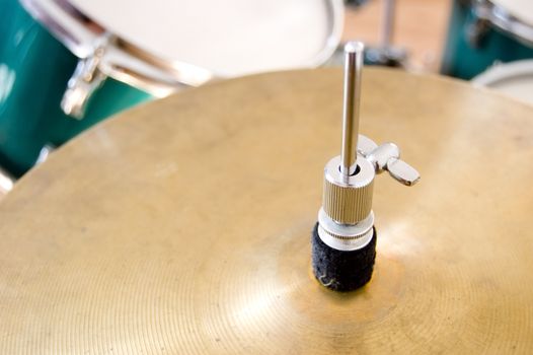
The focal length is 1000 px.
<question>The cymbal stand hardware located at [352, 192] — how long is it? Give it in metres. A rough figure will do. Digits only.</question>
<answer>0.12</answer>
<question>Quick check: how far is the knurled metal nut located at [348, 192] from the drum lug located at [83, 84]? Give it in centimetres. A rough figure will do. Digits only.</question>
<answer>30</answer>
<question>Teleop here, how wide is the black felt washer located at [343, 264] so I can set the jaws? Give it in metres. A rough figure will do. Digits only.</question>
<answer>0.03</answer>
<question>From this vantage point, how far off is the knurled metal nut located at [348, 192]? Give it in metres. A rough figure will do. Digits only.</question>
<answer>0.46</answer>
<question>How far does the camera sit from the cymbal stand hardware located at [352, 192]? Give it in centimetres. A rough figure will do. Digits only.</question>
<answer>46</answer>
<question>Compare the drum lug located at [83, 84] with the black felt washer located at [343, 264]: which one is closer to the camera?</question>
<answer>black felt washer</answer>
